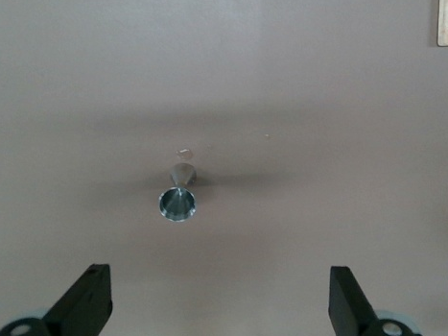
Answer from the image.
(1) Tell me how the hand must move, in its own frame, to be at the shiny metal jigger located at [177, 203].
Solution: 8.2 cm to the left, 6.6 cm down, 33.6 cm forward
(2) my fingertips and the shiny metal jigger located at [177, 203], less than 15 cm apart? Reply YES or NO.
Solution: NO
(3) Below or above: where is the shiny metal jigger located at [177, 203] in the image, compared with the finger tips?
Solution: above
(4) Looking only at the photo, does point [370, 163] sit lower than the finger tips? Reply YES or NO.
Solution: NO
